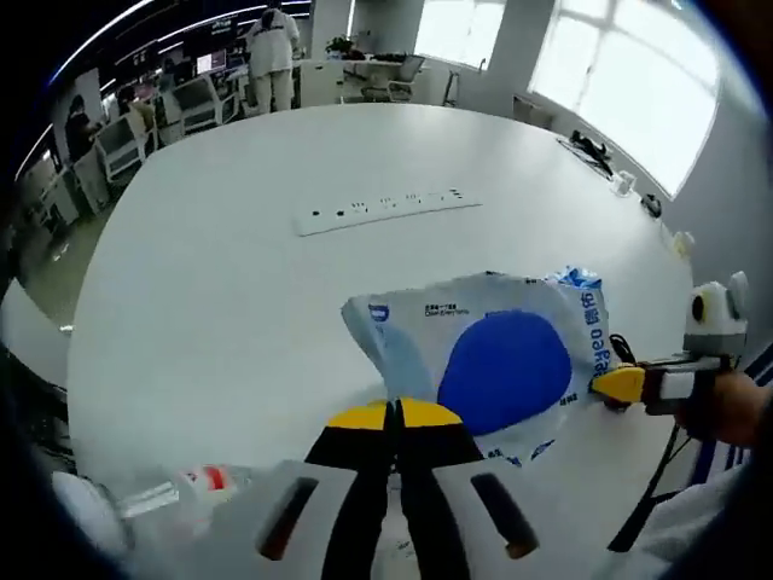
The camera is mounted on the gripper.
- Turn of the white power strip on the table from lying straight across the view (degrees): 20 degrees
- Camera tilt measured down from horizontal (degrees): 55 degrees
